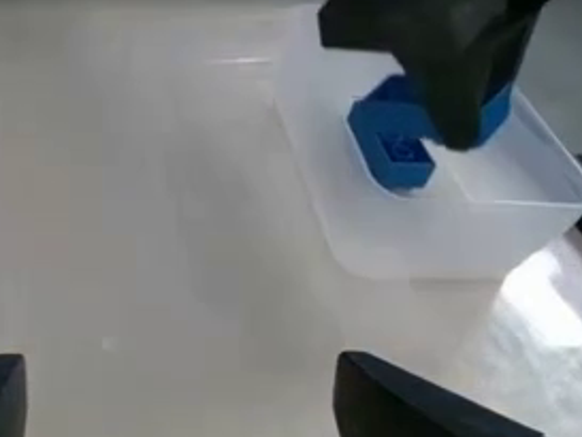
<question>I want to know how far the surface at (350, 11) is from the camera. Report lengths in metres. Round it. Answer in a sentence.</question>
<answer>The estimated depth of the surface at (350, 11) from the camera is 0.29 m.</answer>
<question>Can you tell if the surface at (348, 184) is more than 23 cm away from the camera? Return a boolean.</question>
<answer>True</answer>
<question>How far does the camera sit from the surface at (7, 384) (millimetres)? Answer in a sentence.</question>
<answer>The range from the camera to the surface at (7, 384) is 84 mm.</answer>
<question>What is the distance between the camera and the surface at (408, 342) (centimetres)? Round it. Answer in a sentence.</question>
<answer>The camera sees the surface at (408, 342) at a depth of 37 cm.</answer>
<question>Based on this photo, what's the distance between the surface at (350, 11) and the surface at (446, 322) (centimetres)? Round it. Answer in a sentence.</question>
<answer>The straight-line distance between the surface at (350, 11) and the surface at (446, 322) is 18 cm.</answer>
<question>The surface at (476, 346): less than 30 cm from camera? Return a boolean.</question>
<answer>False</answer>
